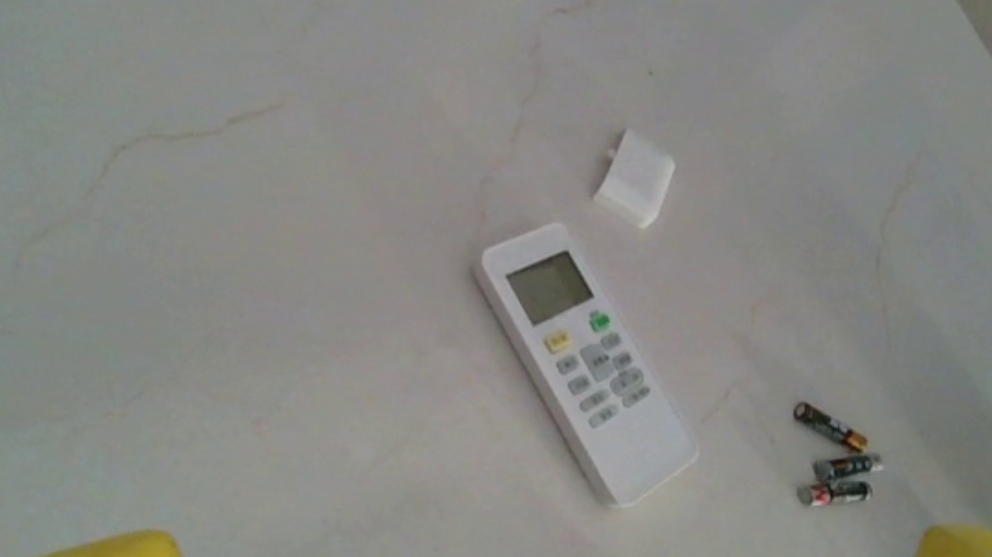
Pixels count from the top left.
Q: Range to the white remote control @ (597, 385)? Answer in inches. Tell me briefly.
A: The z-distance from the camera to the white remote control @ (597, 385) is 12.9in.
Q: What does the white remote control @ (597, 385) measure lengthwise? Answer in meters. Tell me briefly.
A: Measured end to end, the white remote control @ (597, 385) is approximately 0.128m.
